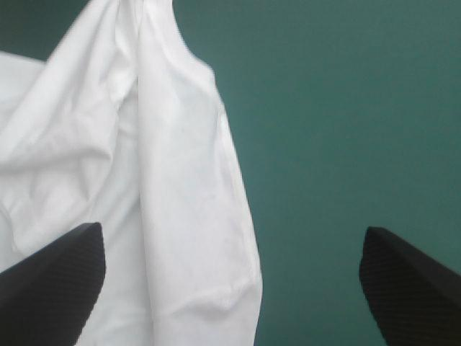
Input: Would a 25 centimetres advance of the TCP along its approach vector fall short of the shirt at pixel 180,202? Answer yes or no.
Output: No.
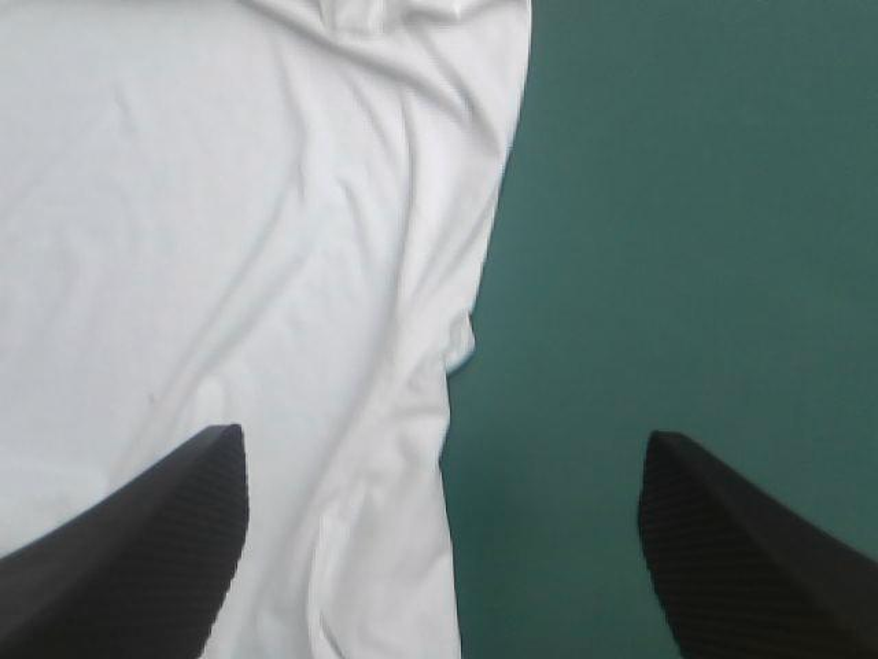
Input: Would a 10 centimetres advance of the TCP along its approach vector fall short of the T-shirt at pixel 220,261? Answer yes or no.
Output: Yes.
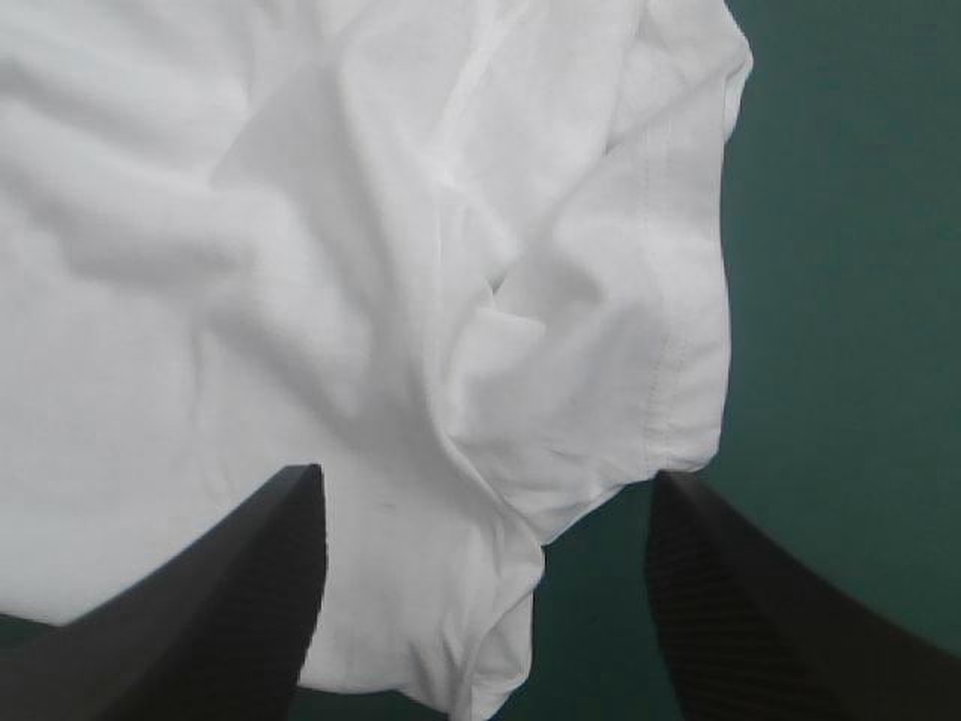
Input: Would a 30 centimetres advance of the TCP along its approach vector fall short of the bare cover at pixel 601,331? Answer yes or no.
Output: No.
